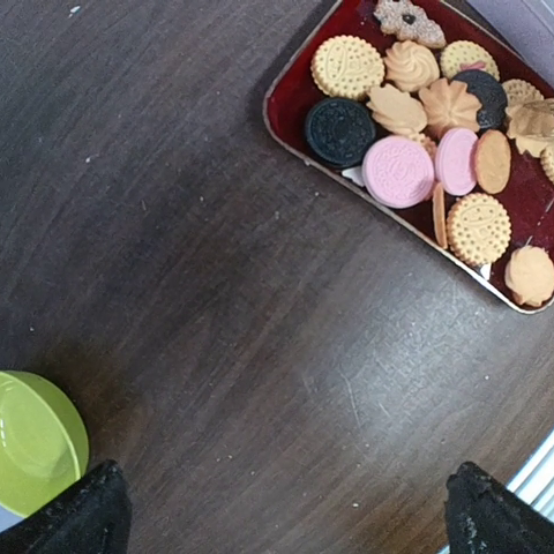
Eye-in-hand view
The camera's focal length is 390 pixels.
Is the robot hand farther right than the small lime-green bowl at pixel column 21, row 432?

Yes

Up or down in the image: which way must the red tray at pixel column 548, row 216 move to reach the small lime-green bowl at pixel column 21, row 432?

Down

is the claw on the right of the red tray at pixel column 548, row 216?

No

